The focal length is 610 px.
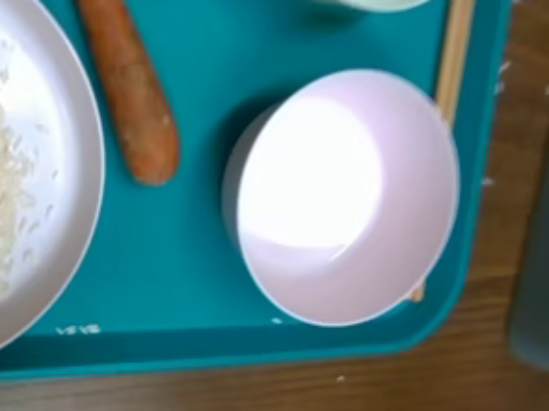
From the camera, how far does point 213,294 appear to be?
1.036ft

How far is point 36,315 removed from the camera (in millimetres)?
254

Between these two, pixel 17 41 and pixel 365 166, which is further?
pixel 365 166

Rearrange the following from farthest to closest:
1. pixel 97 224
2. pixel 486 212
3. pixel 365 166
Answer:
pixel 486 212
pixel 365 166
pixel 97 224

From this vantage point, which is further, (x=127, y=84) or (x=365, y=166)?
(x=365, y=166)

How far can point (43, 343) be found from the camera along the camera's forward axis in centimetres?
27.5

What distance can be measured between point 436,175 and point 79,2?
0.193 metres

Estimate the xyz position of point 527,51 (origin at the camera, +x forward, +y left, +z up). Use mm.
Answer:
(391, -146, 90)

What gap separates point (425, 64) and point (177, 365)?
21.3 centimetres

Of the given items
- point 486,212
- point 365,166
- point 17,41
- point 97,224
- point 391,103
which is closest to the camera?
point 17,41

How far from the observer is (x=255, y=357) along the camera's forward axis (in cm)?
31.6

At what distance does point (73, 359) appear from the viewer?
274mm

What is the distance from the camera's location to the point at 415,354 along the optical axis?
0.391 m

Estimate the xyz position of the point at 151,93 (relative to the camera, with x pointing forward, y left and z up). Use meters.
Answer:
(0.260, 0.053, 0.048)

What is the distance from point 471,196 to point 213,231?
15.6 centimetres

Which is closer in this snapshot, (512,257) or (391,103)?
(391,103)

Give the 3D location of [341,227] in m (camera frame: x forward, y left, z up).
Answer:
(0.342, -0.035, -0.013)

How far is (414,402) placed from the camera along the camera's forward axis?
39.6 cm

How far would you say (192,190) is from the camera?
302 millimetres

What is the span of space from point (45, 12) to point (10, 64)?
1.10 inches

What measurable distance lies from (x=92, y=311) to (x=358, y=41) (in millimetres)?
196

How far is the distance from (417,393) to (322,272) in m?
0.125

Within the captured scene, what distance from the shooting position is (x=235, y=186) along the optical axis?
281mm
